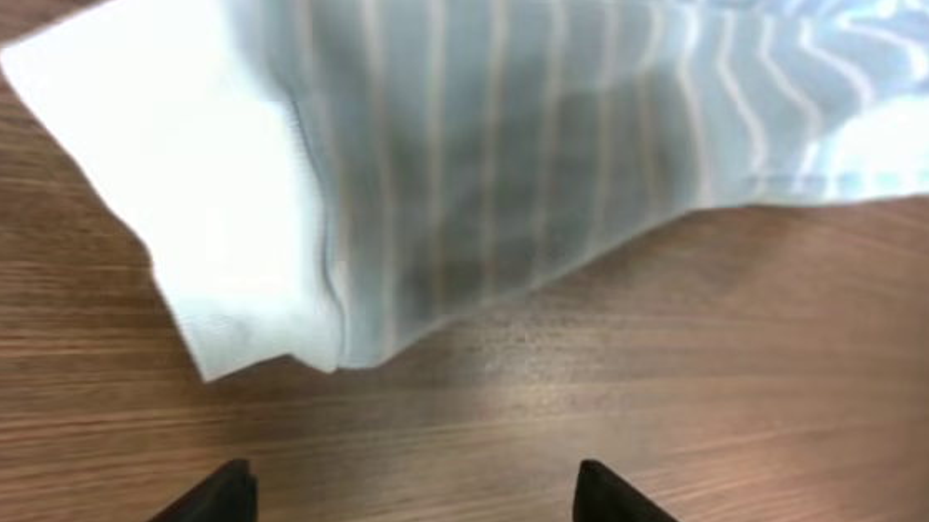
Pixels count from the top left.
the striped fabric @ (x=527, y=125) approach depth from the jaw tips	0.052 metres
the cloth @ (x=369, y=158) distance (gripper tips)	0.063 metres
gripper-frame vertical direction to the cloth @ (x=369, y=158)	up
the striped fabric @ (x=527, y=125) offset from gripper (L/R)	0.024 metres right
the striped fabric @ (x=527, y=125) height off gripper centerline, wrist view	0.054 metres up
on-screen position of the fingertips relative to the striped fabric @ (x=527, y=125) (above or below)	below
